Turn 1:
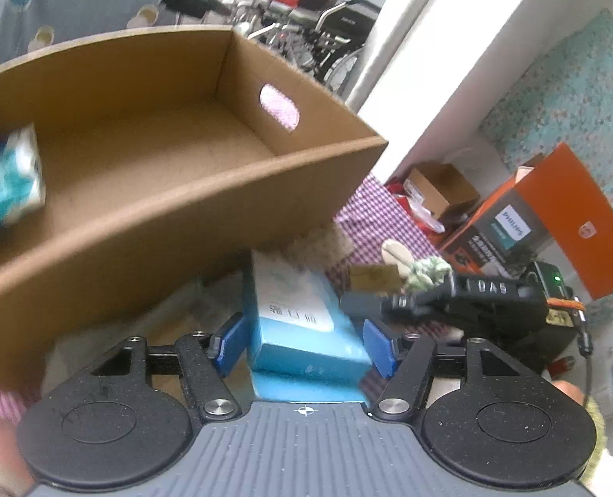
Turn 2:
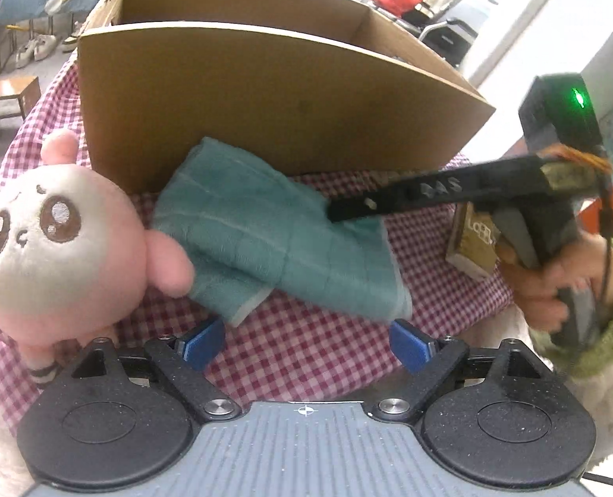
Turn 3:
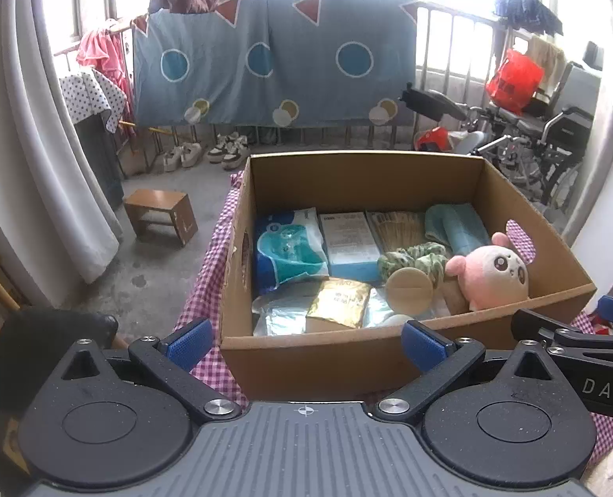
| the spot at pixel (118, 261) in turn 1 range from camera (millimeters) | 127 |
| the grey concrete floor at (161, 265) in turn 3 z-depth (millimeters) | 1015 |
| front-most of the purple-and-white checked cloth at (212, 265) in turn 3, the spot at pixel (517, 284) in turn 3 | spot at pixel (517, 284) in turn 3 |
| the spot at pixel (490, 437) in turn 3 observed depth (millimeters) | 43 |
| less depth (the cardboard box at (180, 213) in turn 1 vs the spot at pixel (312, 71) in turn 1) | cardboard box at (180, 213) in turn 1 |
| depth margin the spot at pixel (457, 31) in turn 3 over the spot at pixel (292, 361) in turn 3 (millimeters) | 973 |
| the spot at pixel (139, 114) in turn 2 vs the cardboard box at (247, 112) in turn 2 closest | spot at pixel (139, 114) in turn 2 |
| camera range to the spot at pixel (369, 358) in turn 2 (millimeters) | 176 |
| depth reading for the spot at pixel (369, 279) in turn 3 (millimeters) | 325 |
